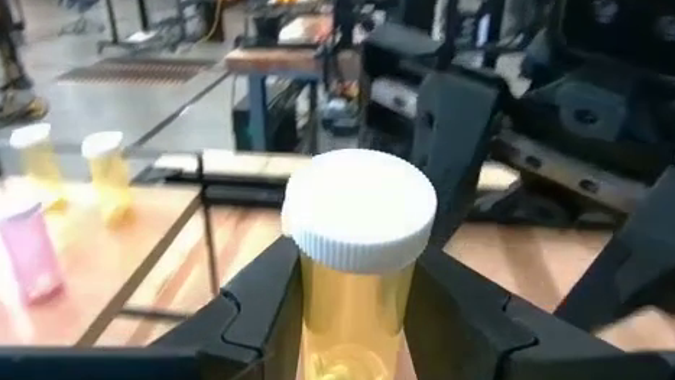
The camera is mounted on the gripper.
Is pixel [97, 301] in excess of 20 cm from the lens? yes
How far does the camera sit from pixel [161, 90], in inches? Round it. 143 in
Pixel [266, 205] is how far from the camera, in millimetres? 650 mm
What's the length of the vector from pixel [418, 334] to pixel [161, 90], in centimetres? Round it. 390 cm
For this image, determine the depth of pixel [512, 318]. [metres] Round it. 0.07 m
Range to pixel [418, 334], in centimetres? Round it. 9 cm
